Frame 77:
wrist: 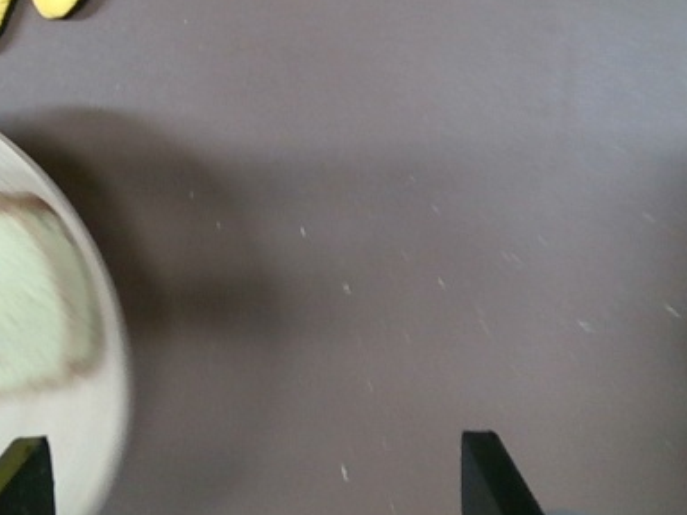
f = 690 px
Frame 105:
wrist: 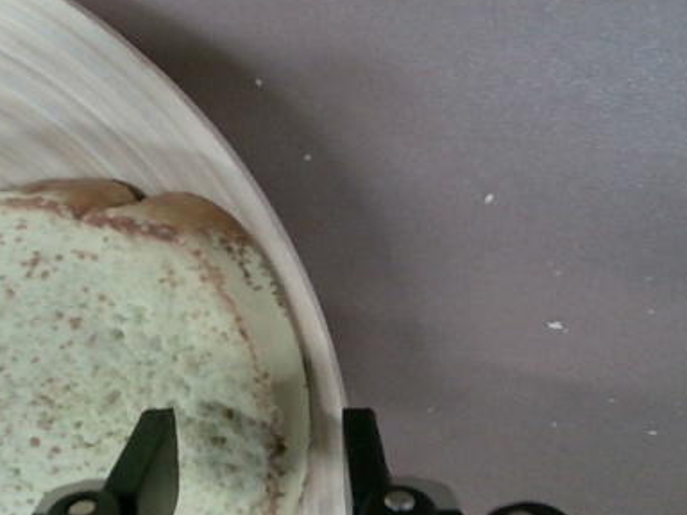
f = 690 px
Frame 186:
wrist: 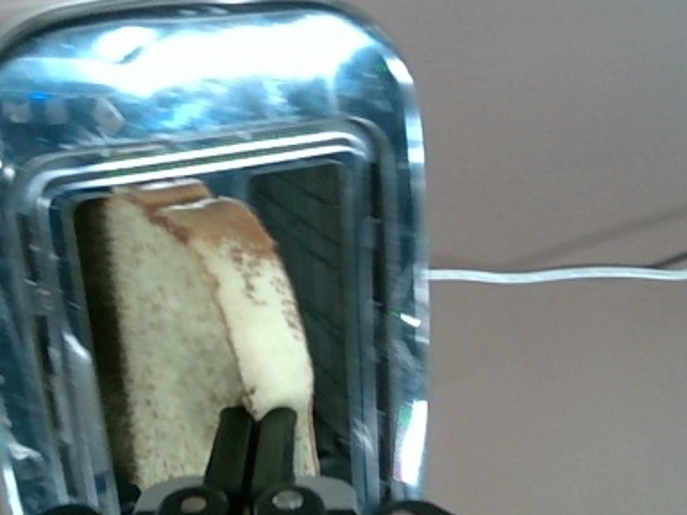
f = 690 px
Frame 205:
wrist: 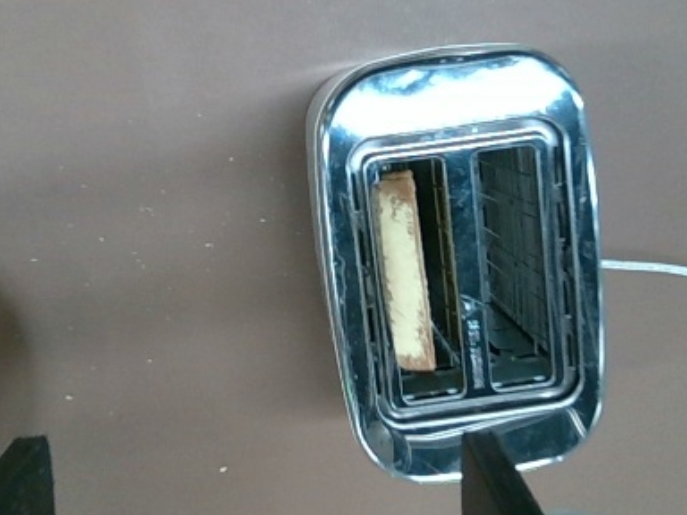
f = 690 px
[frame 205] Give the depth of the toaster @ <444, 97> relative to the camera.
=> 36.8 centimetres.
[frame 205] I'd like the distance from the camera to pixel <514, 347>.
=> 45.7 centimetres.
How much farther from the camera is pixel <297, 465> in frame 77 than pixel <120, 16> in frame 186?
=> 26.6 centimetres.
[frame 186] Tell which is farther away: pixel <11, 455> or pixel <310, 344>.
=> Pixel <310, 344>.
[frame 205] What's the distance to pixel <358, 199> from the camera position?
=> 37.8 centimetres.
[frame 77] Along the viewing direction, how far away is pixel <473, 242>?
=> 41.5 centimetres.
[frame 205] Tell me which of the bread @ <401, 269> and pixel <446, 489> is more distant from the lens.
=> Pixel <446, 489>.
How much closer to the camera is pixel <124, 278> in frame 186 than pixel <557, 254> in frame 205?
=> 20.8 centimetres.
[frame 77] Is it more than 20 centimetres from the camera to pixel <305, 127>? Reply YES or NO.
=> YES.
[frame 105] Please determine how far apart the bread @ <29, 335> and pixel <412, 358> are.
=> 11.0 centimetres.
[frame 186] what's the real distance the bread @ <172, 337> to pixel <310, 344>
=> 12.1 centimetres.
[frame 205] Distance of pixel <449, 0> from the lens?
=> 52.8 centimetres.
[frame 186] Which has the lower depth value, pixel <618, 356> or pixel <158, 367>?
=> Pixel <158, 367>.
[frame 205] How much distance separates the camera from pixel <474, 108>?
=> 37.0 centimetres.
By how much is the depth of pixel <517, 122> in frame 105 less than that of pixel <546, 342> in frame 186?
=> 34.8 centimetres.
